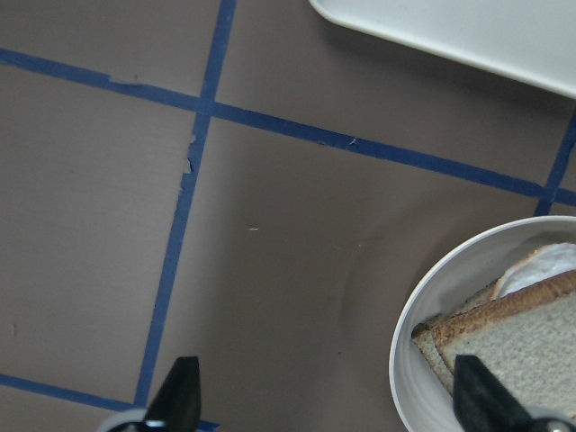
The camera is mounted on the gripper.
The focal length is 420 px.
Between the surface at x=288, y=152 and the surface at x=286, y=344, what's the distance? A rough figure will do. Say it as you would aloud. one hundred forty-two millimetres
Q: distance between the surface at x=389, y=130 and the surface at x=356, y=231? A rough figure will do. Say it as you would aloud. seventy-two millimetres
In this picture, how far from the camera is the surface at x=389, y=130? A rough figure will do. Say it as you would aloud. two hundred seventy-eight millimetres
